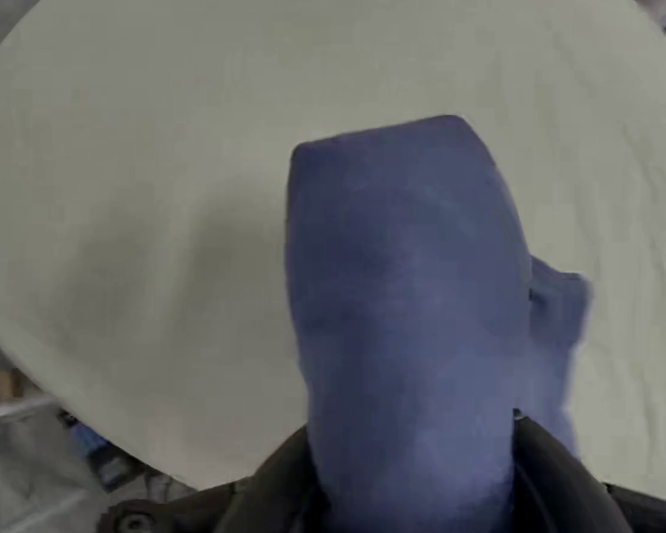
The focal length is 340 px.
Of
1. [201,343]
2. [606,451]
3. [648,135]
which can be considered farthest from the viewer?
[648,135]

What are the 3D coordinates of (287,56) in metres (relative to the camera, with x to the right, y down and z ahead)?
(-0.041, -0.154, 0.226)

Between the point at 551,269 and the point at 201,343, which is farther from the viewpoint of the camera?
the point at 551,269

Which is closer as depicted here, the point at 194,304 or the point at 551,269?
the point at 194,304

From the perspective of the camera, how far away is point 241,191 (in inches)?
8.34

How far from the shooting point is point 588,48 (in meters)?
0.314

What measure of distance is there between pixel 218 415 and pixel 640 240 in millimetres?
420

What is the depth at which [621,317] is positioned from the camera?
24.4cm

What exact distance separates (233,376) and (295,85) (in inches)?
7.68

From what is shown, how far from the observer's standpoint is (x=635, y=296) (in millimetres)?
252

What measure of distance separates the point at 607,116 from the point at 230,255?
0.427 meters

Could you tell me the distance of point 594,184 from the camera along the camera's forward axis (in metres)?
0.260

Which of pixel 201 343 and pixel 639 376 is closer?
pixel 201 343

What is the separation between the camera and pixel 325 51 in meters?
0.232

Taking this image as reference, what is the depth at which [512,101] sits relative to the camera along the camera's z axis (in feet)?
0.842

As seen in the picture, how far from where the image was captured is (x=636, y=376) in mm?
244

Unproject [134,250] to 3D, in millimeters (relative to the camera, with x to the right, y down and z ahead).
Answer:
(-125, -8, 196)

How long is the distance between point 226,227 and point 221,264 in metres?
0.023

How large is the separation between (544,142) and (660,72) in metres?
0.523

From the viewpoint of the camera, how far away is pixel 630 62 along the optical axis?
1.125 ft

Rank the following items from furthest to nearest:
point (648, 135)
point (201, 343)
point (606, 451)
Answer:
1. point (648, 135)
2. point (606, 451)
3. point (201, 343)

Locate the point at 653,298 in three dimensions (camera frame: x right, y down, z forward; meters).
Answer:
(0.344, 0.043, 0.259)

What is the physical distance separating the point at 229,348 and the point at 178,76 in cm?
19.2
